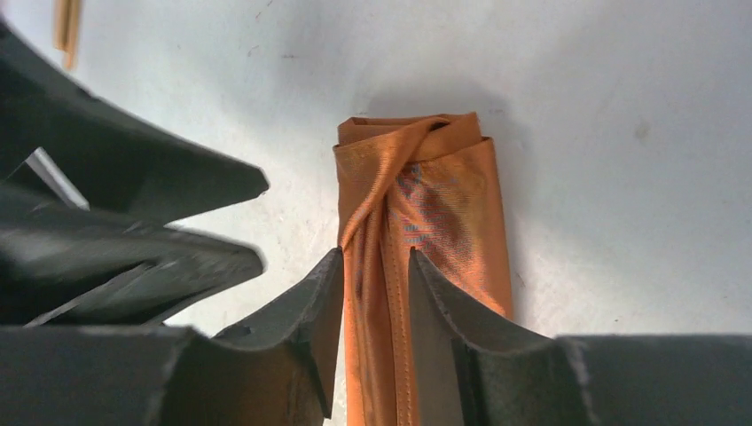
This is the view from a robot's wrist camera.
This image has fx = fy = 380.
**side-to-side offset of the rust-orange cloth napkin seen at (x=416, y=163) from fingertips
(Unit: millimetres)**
Right by 19mm

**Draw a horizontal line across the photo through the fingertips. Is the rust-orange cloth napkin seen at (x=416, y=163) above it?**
Yes

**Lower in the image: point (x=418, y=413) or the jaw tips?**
Point (x=418, y=413)

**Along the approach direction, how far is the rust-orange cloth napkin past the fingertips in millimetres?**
46mm

